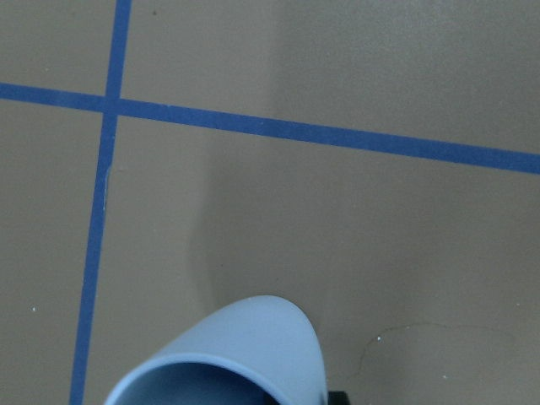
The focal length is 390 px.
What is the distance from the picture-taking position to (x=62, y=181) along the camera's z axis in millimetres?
247

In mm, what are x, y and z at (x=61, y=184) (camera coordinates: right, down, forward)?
(-133, -11, 248)

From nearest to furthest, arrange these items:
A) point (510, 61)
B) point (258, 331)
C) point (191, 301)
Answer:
point (258, 331) → point (510, 61) → point (191, 301)

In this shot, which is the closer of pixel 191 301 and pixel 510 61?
pixel 510 61

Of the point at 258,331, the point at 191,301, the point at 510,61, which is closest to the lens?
the point at 258,331

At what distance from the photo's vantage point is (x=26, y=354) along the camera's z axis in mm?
261

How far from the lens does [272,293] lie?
0.751ft

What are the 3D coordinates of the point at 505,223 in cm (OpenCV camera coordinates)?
(12.4, 1.2, 20.4)

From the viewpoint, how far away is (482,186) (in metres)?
0.205

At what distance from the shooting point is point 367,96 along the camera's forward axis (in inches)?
8.34

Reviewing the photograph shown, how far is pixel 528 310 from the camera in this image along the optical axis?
205 mm

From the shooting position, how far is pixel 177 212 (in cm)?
23.5

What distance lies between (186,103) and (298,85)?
6.6cm

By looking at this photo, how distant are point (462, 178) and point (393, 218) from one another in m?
0.041

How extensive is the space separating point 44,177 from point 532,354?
0.998 feet

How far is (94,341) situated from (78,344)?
12 mm

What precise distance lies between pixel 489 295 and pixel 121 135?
23.0 cm

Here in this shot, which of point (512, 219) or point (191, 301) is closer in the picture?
point (512, 219)

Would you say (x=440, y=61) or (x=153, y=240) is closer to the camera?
(x=440, y=61)

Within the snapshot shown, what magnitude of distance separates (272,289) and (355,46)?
0.473ft

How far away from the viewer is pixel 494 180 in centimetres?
20.4

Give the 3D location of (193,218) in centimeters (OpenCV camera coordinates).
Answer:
(-4.6, 1.1, 23.4)

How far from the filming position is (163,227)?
0.238 metres
